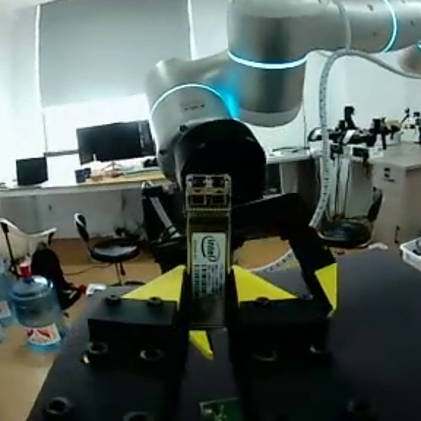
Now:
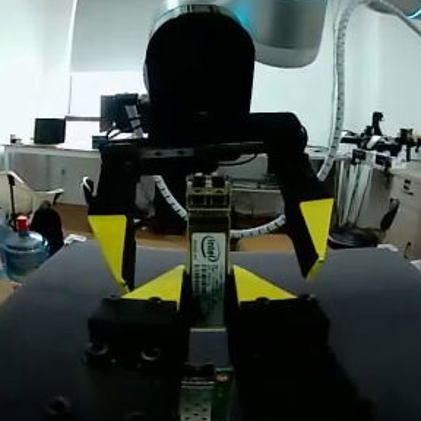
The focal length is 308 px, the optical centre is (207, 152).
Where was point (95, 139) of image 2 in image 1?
[78, 173]
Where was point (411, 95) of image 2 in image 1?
[378, 83]
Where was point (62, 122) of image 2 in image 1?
[42, 160]
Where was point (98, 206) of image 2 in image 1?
hidden
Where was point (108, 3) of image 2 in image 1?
[71, 34]
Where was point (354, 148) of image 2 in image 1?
[330, 143]
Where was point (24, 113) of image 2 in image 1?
[2, 156]
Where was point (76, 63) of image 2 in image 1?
[47, 99]
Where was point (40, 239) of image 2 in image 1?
[45, 282]
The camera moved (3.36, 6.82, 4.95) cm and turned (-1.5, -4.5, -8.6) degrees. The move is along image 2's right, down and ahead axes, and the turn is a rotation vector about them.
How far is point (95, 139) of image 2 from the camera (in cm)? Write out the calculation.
In image 1: (78, 173)
Lens distortion: too large to triangulate
Depth by eye: about 238.7 cm
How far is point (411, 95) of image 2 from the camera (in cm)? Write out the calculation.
In image 1: (378, 83)
Lens distortion: too large to triangulate
Depth by eye: about 259.1 cm
